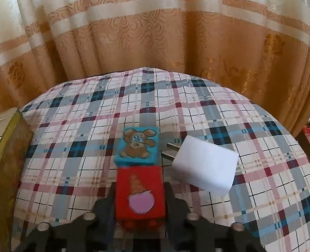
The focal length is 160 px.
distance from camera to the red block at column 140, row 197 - 9 cm
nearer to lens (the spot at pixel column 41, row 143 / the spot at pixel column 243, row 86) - the spot at pixel column 41, row 143
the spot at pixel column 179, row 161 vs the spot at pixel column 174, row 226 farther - the spot at pixel column 179, row 161
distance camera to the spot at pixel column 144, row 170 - 10 cm
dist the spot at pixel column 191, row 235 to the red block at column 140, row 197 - 4 cm
